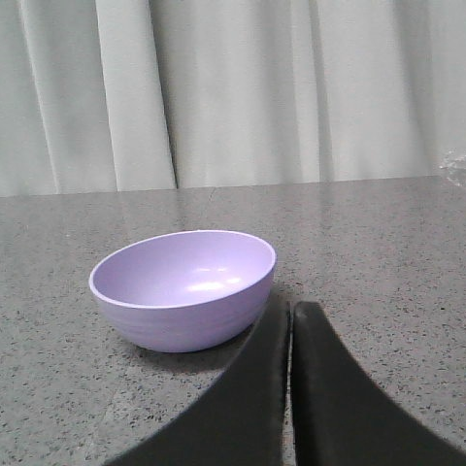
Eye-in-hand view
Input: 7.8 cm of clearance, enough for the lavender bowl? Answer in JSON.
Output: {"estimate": false}
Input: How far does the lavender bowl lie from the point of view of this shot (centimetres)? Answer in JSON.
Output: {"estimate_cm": 40.2}
